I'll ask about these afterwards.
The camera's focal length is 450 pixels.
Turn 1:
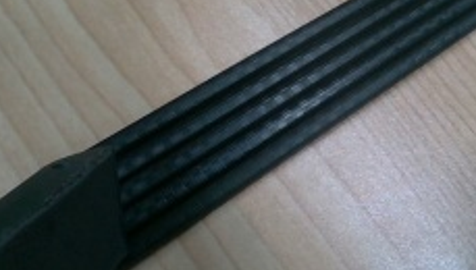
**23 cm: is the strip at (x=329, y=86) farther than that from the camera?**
No.

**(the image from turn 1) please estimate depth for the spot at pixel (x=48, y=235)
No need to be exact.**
7 cm.

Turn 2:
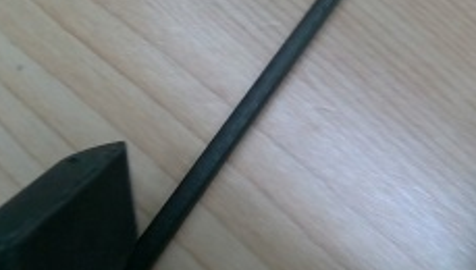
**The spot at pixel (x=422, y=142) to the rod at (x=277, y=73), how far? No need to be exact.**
4 cm.

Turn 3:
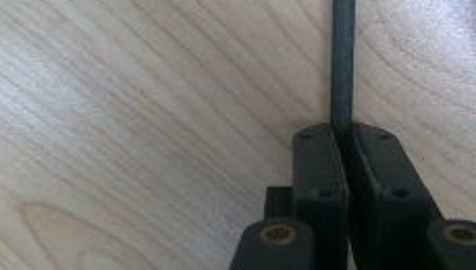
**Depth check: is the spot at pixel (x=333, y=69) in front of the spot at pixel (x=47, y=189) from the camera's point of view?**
Yes.

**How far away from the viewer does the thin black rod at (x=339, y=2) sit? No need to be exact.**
10 cm.

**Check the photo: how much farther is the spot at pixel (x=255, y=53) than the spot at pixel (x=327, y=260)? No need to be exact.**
3 cm.

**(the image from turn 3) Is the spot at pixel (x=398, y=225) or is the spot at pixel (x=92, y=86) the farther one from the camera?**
The spot at pixel (x=92, y=86).

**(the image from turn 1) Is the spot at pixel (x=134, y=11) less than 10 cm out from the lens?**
No.

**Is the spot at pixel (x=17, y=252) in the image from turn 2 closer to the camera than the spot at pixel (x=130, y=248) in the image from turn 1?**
Yes.

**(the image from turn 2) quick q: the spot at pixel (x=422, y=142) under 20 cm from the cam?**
Yes.

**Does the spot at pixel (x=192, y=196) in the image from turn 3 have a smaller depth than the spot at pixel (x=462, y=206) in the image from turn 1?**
No.

